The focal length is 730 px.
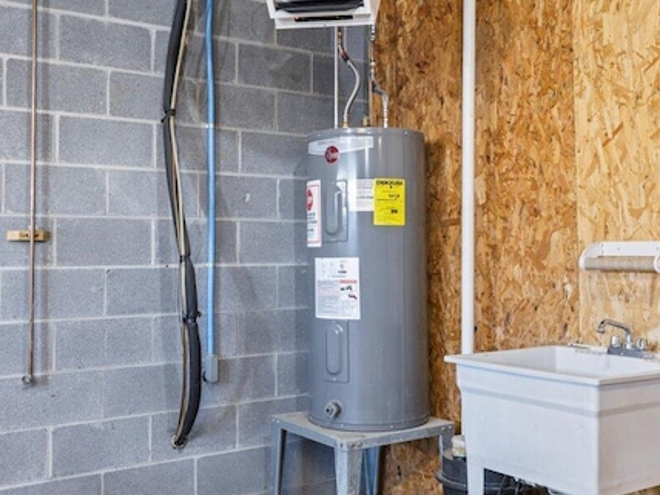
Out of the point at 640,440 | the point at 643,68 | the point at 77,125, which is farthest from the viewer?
the point at 77,125

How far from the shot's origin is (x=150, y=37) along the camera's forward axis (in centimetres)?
283

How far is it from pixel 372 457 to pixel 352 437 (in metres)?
0.68

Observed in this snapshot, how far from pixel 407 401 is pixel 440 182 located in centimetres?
89

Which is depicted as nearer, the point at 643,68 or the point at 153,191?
the point at 643,68

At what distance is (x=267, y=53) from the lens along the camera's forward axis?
3.10 meters

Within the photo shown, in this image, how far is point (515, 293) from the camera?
2.67 meters

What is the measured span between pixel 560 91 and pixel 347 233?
2.90 ft

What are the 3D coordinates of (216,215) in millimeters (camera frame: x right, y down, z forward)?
(-458, -130, 2952)

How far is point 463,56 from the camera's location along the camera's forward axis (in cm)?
274

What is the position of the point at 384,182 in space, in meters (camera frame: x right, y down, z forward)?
(0.20, -0.24, 2.70)

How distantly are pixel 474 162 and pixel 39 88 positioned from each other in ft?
5.21

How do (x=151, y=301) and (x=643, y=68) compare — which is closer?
(x=643, y=68)

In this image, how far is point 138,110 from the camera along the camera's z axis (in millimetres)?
2794

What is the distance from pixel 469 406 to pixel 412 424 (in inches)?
24.3

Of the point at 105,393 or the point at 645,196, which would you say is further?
the point at 105,393

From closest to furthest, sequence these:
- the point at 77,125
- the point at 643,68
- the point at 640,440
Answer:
the point at 640,440 → the point at 643,68 → the point at 77,125

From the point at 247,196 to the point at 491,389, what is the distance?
1.38m

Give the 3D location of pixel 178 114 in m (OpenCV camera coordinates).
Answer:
(-0.60, -0.52, 2.88)

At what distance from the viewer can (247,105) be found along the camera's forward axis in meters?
3.05

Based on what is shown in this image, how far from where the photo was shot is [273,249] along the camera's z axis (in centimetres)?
309

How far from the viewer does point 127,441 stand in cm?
274

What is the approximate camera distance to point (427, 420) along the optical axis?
284cm
